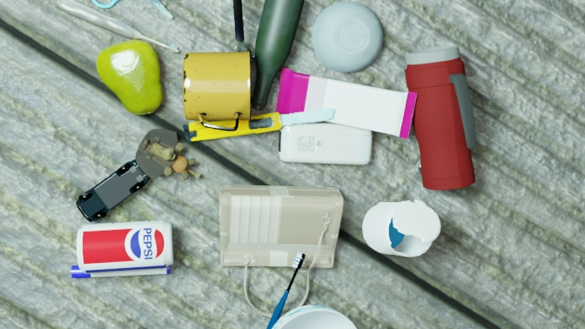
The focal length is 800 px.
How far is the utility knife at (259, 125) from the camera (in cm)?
116.0
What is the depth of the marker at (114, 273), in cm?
117.2
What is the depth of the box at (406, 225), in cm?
113.6
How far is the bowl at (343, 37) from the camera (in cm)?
116.0
